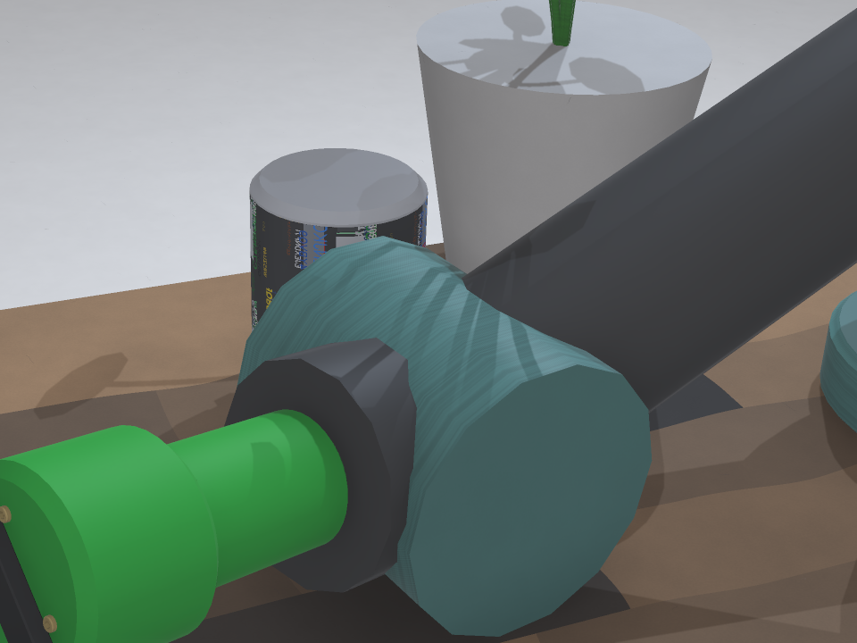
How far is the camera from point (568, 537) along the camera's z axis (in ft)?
1.86

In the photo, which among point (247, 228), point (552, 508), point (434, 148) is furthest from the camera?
point (247, 228)

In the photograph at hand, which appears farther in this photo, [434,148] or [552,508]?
[434,148]

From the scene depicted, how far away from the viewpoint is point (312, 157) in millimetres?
672

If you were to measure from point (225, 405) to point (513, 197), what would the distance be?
0.17 metres

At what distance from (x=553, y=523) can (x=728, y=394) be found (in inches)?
7.80

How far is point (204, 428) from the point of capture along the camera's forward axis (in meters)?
0.69

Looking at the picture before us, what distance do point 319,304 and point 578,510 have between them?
121 millimetres

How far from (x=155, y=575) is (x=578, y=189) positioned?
0.34 m

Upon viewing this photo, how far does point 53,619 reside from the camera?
0.44 meters

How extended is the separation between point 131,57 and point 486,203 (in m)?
2.78

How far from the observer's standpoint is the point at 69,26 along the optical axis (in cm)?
356.2

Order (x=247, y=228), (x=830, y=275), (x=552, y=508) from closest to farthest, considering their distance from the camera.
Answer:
(x=552, y=508), (x=830, y=275), (x=247, y=228)

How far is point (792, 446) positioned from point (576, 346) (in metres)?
0.17

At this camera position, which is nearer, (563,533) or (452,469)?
(452,469)

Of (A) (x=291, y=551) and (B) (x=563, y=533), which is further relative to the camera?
(B) (x=563, y=533)

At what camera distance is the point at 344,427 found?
52.1cm

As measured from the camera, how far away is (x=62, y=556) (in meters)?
0.44

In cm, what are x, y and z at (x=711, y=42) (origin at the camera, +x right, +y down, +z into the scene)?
(65.6, -64.6, 364.6)

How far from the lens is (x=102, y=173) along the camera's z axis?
284.2 cm

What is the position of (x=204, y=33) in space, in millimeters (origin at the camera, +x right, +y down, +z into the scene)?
(-505, -650, 3556)

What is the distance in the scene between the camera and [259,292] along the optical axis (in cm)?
65.8

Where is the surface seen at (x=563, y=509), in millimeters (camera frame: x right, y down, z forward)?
(48, 67, 558)
